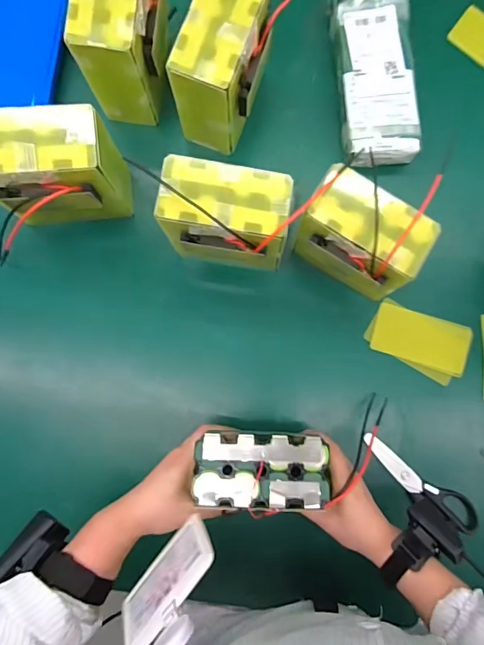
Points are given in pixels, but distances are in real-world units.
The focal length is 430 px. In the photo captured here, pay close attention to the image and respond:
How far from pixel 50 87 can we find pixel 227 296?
37.6 cm

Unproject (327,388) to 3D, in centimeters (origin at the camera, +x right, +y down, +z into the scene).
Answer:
(12.7, 9.6, 61.1)

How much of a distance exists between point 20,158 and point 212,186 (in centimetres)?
20.2

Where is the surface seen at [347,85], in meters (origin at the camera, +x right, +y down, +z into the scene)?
(0.150, -0.326, 0.596)

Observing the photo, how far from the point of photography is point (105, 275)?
0.645 m

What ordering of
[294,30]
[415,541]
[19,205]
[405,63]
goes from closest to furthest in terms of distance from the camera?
1. [415,541]
2. [19,205]
3. [405,63]
4. [294,30]

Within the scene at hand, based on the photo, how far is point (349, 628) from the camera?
0.305 metres

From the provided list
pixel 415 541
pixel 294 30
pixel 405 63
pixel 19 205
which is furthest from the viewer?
pixel 294 30

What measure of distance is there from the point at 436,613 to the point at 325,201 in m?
0.434

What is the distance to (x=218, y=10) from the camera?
0.503 m

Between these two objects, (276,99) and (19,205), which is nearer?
(19,205)

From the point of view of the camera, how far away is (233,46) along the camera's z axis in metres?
0.501

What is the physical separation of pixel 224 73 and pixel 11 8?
352 mm

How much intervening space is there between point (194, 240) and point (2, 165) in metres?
0.206

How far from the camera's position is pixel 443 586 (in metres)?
0.408

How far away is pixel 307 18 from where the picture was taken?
66.0 cm

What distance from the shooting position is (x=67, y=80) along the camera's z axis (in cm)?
66.5

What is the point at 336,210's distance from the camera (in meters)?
0.472

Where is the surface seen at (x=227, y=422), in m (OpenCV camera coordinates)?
(-0.014, 0.138, 0.604)

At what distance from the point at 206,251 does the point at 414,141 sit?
1.070 ft

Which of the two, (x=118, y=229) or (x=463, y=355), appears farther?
(x=118, y=229)

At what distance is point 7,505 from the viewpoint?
591 millimetres

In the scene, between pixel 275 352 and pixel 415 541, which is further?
pixel 275 352
